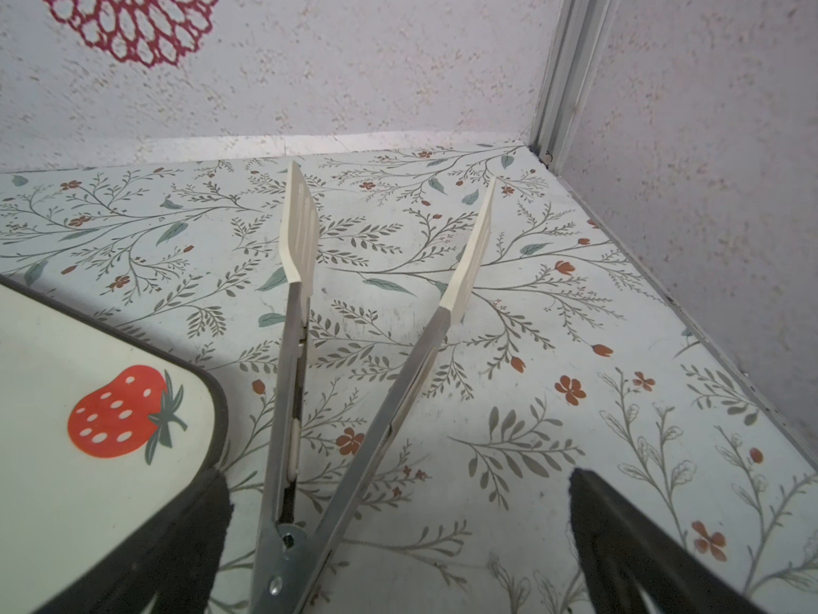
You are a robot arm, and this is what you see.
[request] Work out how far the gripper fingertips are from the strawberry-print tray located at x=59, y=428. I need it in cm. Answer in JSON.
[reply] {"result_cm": 19.7}
